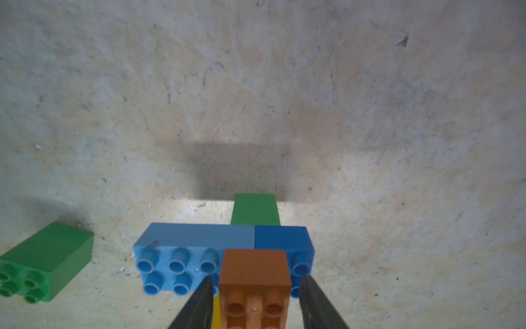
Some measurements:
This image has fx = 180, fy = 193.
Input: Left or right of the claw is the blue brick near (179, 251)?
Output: The blue brick near (179, 251)? left.
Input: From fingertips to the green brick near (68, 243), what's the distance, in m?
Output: 0.165 meters from the fingertips.
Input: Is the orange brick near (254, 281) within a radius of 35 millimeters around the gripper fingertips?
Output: yes
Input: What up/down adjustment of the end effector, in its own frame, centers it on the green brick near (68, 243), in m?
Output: It's 0.025 meters down.
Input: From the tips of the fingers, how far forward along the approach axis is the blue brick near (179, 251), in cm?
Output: Something like 0.6 centimeters.
